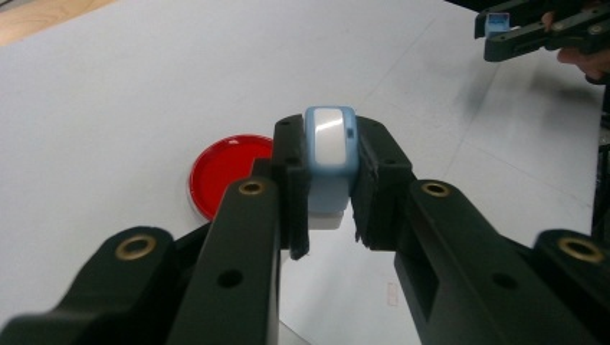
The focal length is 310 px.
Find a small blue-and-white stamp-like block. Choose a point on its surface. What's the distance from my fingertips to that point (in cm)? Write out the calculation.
Where the fingertips would meet: at (318, 159), depth: about 10.8 cm
Small blue-and-white stamp-like block: at (331, 128), depth: about 10.1 cm
Ahead = object depth - fingertip depth = 10.1 - 10.8 = -0.7 cm
Right of the fingertips: about 0.4 cm
Down from the fingertips: about -1.0 cm
Straight-line distance = sqrt(ahead^2 + right^2 + down^2) = sqrt((-0.7)^2 + 0.4^2 + (-1.0)^2) = 1.3 cm
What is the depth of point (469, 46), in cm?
36.2
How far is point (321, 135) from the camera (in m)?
0.10
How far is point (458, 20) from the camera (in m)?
0.39
